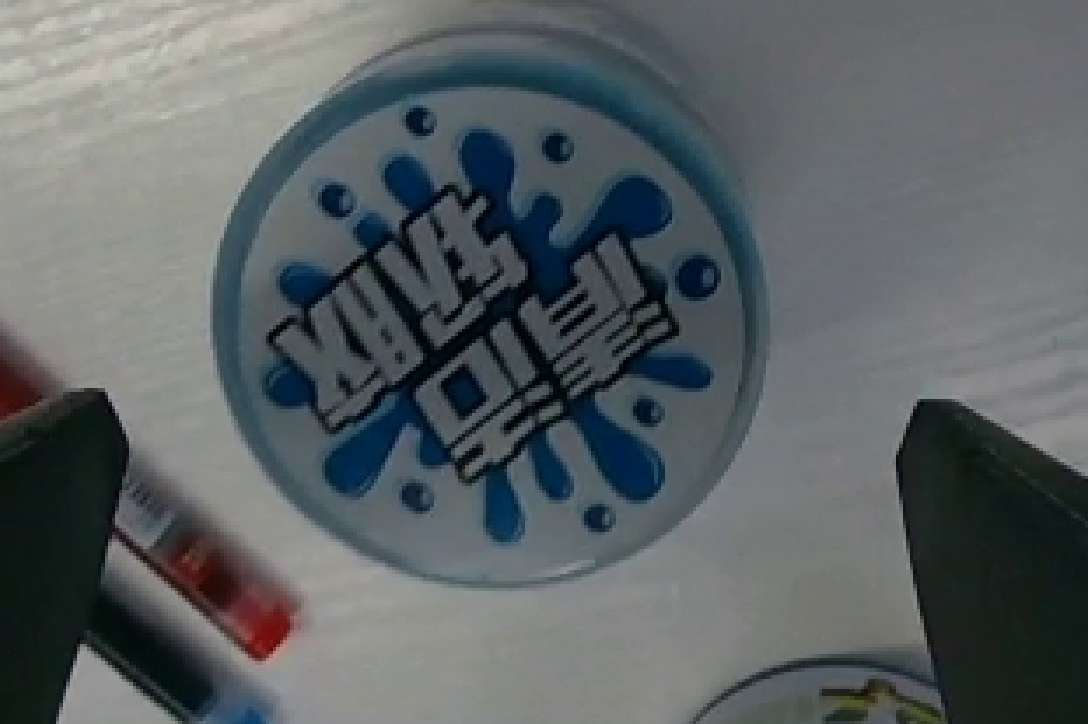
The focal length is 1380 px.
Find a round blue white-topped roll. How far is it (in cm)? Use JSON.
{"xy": [491, 285], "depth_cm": 15.4}
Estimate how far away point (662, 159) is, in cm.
14.9
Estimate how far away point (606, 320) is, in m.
0.155
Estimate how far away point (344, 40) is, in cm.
21.7
